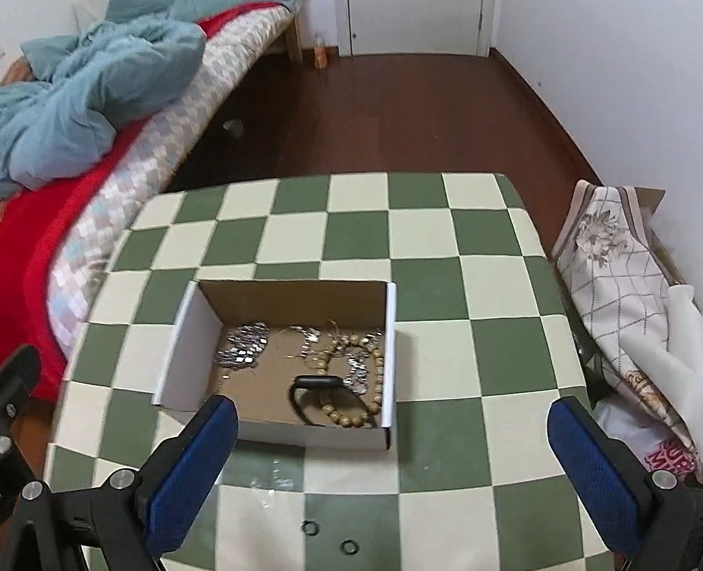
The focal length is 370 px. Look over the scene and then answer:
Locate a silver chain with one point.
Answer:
[241,344]

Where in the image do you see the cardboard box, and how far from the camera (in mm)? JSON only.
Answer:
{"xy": [177, 366], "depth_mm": 282}

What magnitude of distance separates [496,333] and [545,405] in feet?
0.282

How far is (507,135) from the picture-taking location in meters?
1.362

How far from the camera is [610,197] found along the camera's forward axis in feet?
2.078

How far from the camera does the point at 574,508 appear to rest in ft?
0.751

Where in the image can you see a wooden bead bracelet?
(355,402)

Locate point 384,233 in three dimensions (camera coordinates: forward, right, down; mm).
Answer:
(433, 38, -61)

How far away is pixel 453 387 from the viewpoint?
31.3cm

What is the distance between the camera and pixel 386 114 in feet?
4.928

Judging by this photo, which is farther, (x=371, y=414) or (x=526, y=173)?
(x=526, y=173)

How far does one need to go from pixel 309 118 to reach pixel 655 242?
4.604ft

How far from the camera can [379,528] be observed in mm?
246

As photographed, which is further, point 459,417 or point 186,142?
point 186,142

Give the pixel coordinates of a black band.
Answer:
(307, 396)

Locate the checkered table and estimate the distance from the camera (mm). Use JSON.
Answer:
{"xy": [455, 257], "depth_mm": 402}

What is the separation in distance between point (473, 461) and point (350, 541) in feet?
0.393

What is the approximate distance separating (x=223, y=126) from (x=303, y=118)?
38.6 centimetres

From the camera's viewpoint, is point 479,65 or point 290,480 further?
point 479,65

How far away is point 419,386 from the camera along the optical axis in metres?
0.317

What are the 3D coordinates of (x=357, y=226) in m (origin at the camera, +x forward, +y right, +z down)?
(0.444, 0.007, -0.071)

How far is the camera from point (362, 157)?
1.308 metres
